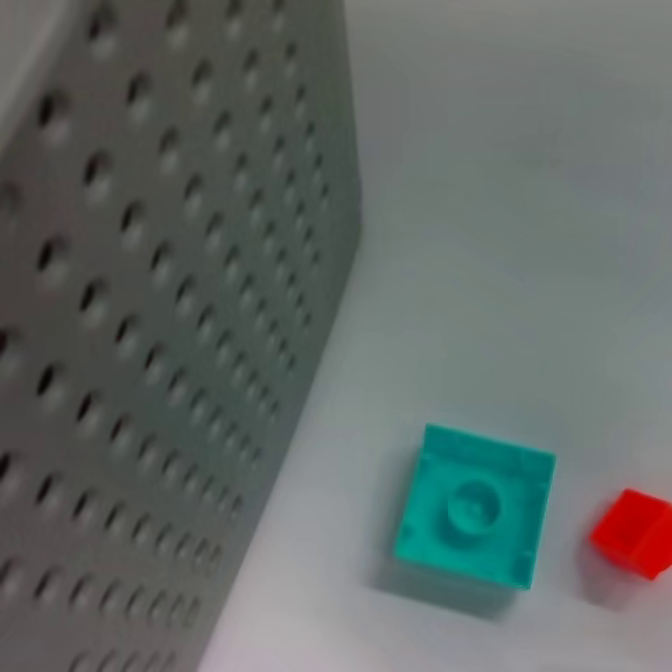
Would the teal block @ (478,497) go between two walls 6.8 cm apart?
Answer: yes
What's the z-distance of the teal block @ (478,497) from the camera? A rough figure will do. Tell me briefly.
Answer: I'd estimate 20 cm.
